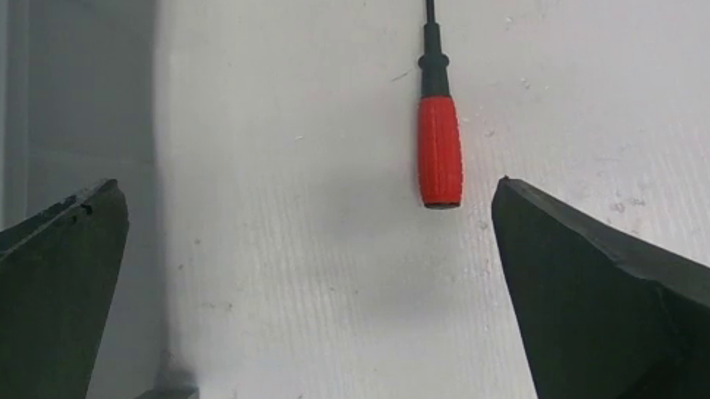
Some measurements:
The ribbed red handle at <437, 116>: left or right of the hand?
right
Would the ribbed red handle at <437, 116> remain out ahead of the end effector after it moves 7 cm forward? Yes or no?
yes
